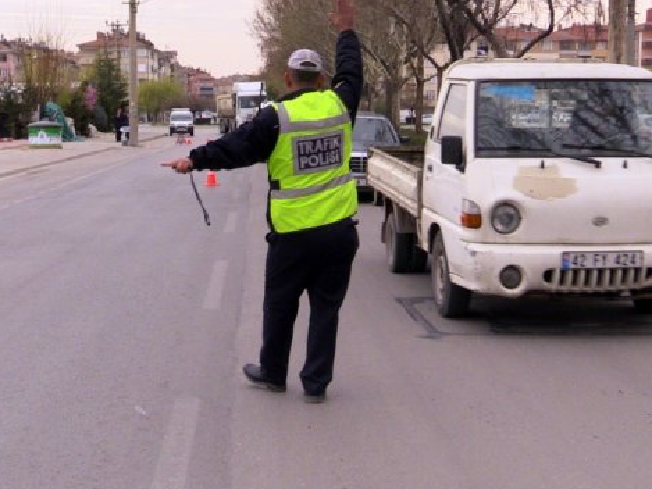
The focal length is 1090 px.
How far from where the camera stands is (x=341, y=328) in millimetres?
8333

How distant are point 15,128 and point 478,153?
50.4 metres

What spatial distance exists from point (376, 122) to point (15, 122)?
37611 millimetres

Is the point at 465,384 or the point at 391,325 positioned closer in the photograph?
the point at 465,384

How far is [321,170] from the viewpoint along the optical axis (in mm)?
5942

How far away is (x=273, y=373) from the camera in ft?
20.8

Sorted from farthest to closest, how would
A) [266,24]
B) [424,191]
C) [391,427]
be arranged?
[266,24], [424,191], [391,427]

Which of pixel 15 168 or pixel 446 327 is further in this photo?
pixel 15 168

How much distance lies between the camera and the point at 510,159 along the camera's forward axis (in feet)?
26.4

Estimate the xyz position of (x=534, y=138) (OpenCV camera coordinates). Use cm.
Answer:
(157, -80, 831)

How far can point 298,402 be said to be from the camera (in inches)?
245

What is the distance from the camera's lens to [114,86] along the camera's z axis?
73.6 metres

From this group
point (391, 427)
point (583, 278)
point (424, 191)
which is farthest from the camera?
point (424, 191)

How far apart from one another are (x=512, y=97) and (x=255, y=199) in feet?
40.9

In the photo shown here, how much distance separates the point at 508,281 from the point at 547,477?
9.45ft

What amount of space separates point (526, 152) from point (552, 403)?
2.53 m

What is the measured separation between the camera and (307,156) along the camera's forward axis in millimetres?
5907

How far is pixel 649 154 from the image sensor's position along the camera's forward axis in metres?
8.13

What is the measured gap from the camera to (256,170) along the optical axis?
31.6 m

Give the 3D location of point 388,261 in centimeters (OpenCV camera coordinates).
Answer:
(66, 18, 1152)

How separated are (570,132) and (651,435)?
129 inches

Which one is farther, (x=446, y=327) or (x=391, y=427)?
(x=446, y=327)

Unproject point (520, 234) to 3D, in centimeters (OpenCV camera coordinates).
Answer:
(137, -7, 775)
